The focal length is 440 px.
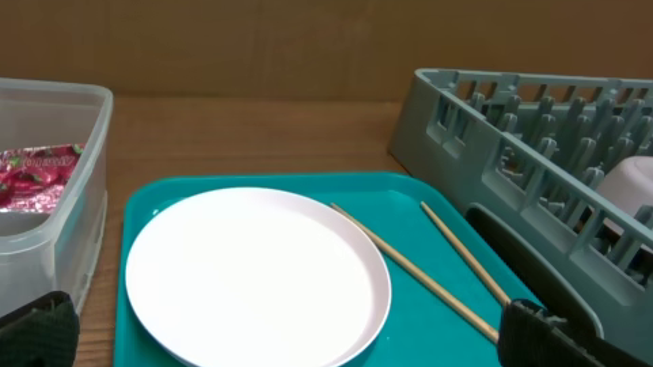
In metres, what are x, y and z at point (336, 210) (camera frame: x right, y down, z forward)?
(0.008, 0.025, 0.426)

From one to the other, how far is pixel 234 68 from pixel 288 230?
0.308 meters

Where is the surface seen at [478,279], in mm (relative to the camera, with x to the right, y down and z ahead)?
(126, 80, 384)

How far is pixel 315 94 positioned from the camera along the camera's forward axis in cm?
65.8

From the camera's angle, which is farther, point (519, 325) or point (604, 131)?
point (604, 131)

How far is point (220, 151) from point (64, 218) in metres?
0.287

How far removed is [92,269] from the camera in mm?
305

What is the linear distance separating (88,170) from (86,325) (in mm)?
106

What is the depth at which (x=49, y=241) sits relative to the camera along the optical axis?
0.192 meters

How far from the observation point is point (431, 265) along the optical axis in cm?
38.8

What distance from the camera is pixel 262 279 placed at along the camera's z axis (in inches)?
12.93

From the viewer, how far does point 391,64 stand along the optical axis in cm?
67.3

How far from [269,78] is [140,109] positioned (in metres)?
0.184

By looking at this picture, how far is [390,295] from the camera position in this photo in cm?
32.4

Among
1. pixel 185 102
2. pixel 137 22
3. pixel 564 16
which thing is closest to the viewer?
pixel 137 22

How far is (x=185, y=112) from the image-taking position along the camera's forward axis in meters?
0.549

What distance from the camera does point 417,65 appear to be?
0.689 m

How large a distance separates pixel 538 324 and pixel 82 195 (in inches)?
8.85

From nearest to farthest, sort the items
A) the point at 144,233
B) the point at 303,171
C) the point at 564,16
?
the point at 144,233 < the point at 303,171 < the point at 564,16

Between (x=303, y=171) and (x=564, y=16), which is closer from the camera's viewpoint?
(x=303, y=171)

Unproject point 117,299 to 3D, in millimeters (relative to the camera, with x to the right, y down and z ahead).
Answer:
(-144, 80, 295)

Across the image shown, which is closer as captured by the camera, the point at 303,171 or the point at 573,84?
the point at 303,171

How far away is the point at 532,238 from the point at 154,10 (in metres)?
0.483
